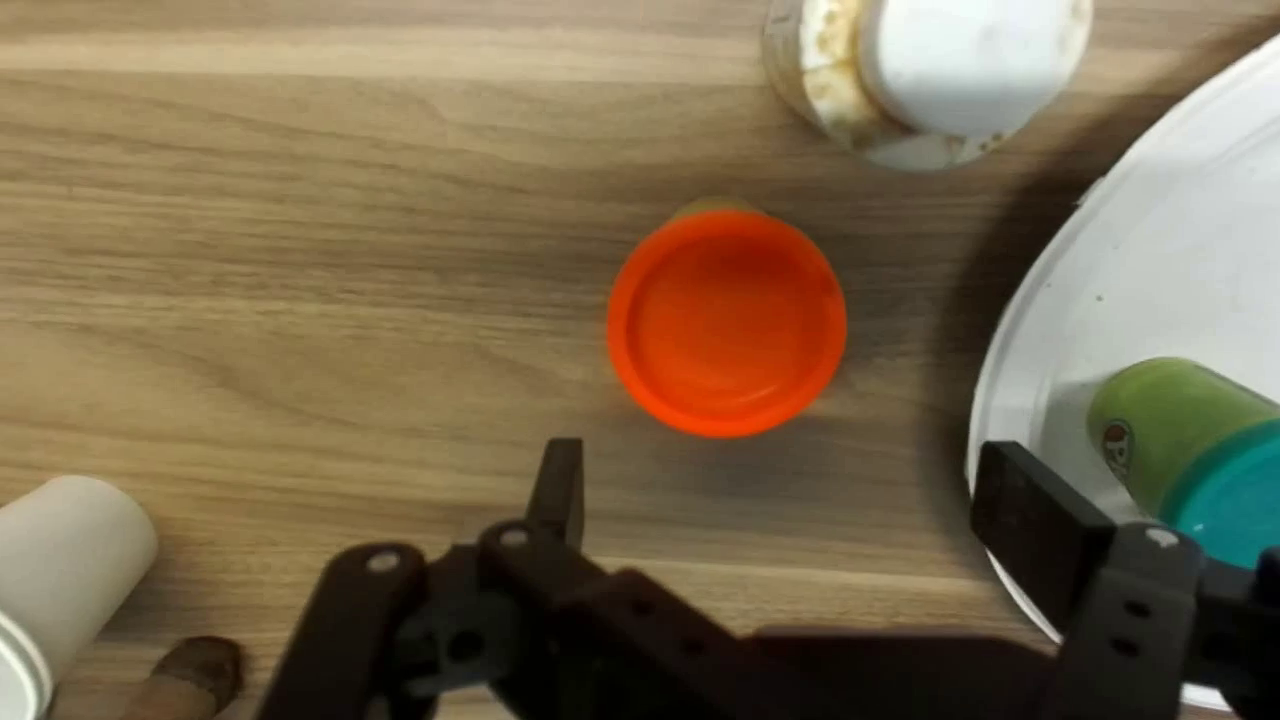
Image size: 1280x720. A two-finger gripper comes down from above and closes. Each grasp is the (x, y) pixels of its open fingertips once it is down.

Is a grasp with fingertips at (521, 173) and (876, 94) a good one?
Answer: No

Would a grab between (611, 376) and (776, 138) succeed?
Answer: Yes

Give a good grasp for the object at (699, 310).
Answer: [[577, 300], [870, 276]]

